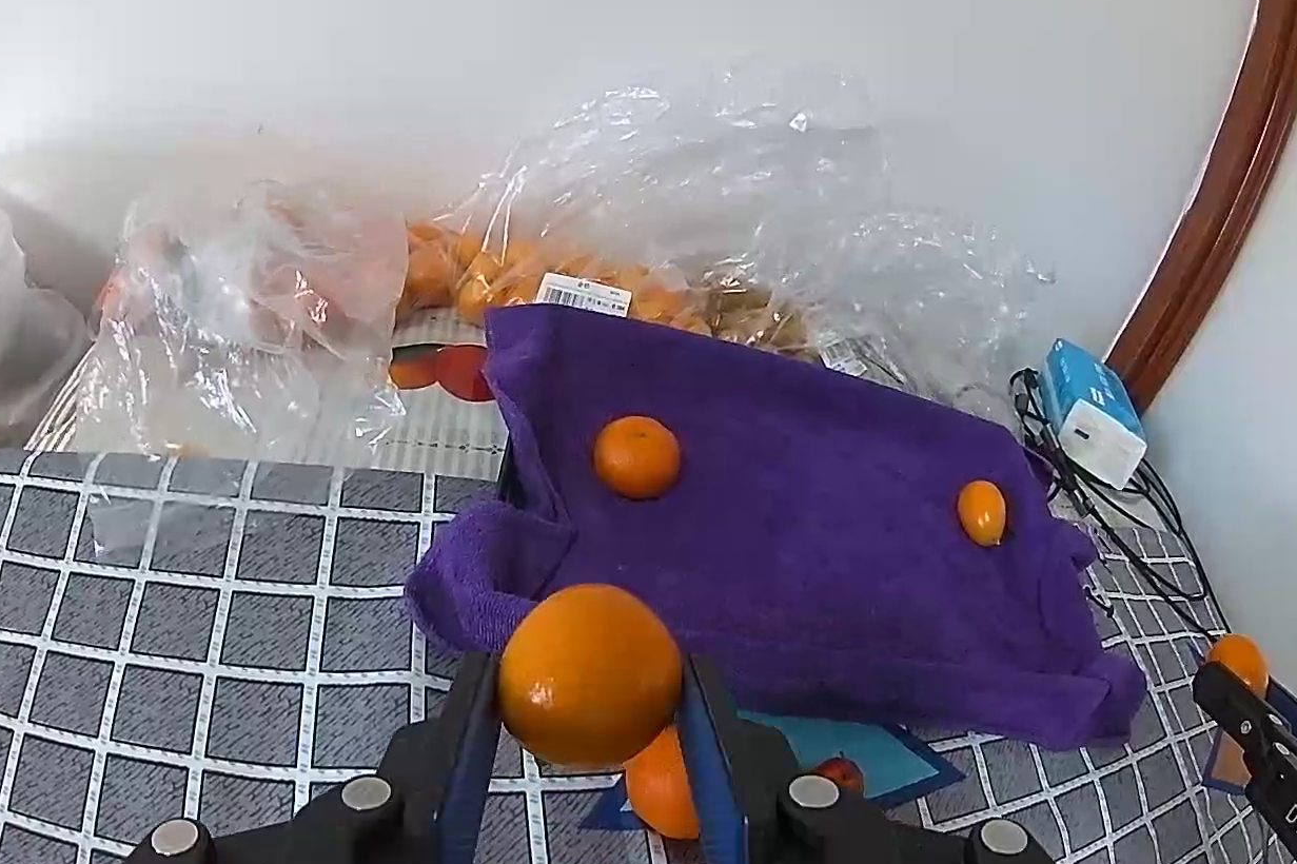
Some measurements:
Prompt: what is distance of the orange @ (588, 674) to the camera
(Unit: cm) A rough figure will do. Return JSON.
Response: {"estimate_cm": 10}

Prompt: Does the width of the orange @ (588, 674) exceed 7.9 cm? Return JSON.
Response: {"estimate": false}

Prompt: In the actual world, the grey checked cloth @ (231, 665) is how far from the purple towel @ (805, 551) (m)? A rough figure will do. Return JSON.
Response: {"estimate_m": 0.27}

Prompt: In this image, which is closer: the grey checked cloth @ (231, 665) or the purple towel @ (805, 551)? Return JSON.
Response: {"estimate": "grey checked cloth"}

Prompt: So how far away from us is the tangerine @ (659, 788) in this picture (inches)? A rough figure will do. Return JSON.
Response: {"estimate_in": 8}

